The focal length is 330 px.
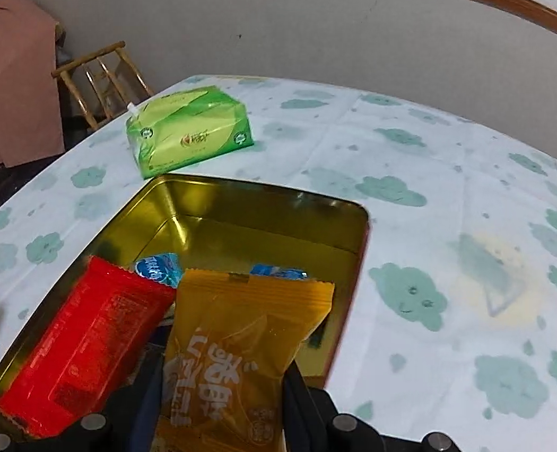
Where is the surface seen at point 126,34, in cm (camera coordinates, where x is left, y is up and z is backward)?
(73.1, 106.0, -138.0)

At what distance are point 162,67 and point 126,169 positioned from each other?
134.9 centimetres

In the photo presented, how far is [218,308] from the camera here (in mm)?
115

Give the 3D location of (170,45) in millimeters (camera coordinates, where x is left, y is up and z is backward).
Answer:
(465, 887, -1336)

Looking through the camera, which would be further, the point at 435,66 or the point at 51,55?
the point at 51,55

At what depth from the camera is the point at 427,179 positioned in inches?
12.55

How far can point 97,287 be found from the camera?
6.35 inches

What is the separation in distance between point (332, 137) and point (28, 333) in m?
0.365

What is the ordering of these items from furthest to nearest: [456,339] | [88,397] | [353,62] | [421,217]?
[353,62] → [421,217] → [456,339] → [88,397]

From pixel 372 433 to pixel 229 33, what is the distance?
1426mm

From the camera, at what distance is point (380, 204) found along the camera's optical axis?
292mm

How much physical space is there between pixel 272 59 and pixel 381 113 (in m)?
0.915

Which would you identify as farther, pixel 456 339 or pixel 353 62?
pixel 353 62

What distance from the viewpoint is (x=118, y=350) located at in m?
0.139

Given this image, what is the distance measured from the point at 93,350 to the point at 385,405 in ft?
0.546

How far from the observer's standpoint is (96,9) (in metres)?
1.320

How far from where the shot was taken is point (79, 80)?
4.846 feet

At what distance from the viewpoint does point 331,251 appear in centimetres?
24.7

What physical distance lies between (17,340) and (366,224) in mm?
235

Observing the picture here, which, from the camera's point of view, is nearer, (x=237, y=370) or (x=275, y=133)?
(x=237, y=370)

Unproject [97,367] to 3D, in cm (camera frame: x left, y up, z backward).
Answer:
(8.7, -6.8, -13.0)

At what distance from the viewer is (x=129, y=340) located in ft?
0.476

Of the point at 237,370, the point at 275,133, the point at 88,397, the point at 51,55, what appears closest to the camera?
the point at 237,370
